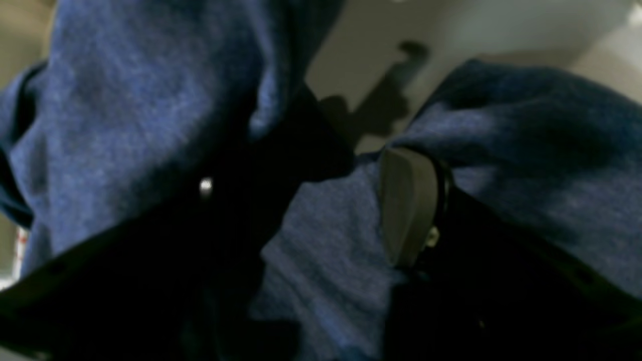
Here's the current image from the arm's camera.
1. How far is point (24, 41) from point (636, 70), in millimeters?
Roughly 659 mm.
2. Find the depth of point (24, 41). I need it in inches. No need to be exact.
Roughly 16 in.
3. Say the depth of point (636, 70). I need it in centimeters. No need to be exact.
Roughly 9 cm.
